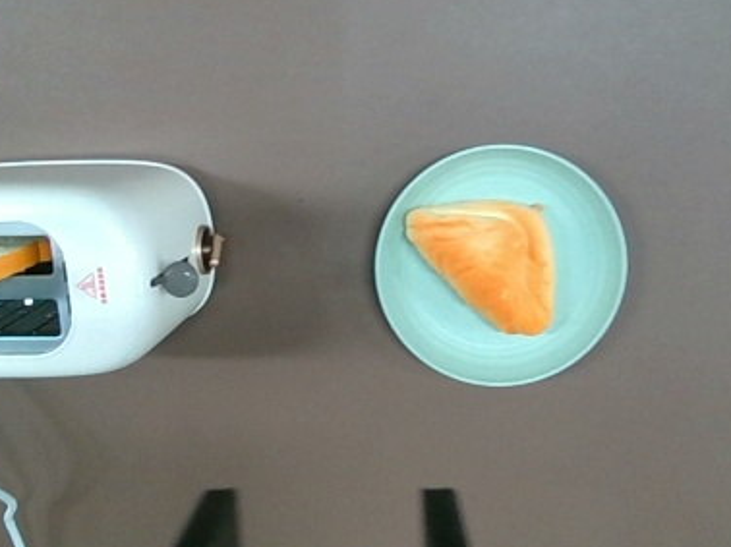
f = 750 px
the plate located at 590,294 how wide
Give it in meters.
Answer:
around 0.201 meters
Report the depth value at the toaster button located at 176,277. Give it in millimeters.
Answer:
around 492 millimeters
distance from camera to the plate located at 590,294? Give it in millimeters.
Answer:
around 600 millimeters
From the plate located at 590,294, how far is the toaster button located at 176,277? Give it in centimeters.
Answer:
around 32.3 centimeters
